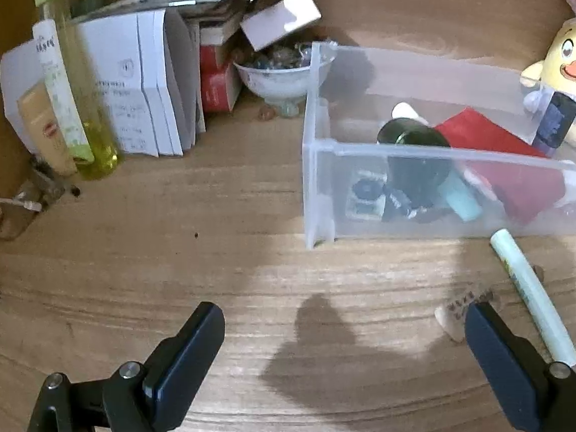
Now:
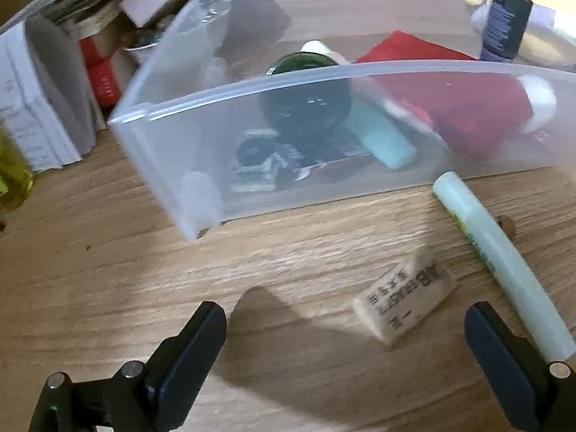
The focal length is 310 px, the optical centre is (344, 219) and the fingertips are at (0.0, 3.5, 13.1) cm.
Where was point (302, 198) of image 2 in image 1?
[398, 232]
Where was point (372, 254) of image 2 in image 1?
[447, 279]
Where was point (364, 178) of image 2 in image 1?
[442, 224]
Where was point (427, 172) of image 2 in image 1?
[486, 227]
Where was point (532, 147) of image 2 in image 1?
[561, 218]
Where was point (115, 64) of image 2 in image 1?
[227, 77]
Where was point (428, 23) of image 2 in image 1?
[490, 100]
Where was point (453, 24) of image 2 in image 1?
[510, 103]
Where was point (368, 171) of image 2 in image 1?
[446, 220]
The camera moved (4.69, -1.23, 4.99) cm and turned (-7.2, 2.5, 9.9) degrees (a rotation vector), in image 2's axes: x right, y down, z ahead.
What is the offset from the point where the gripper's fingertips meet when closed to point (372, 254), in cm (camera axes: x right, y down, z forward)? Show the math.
In image 1: (447, 279)
Lens distortion: too large to triangulate
Estimated depth ≈ 14.0 cm
Right of the camera = (x - centre x) * depth / focal length = (372 - 344) * 14.0 / 310 = 1.3 cm
Down from the camera = (y - centre y) * depth / focal length = (254 - 219) * 14.0 / 310 = 1.6 cm
Offset = (right, down, depth) - fingertips = (1.3, 1.6, 14.0) - (0.0, 3.5, 13.1) = (1.3, -1.9, 0.9) cm
If I closed now, would that point be between the fingertips? maybe
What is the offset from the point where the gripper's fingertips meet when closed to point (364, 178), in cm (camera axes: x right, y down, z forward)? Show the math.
In image 1: (442, 224)
Lens distortion: too large to triangulate
Estimated depth ≈ 14.5 cm
Right of the camera = (x - centre x) * depth / focal length = (364 - 344) * 14.5 / 310 = 0.9 cm
Down from the camera = (y - centre y) * depth / focal length = (178 - 219) * 14.5 / 310 = -1.9 cm
Offset = (right, down, depth) - fingertips = (0.9, -1.9, 14.5) - (0.0, 3.5, 13.1) = (0.9, -5.4, 1.4) cm
If I closed now, would that point be between the fingertips? no
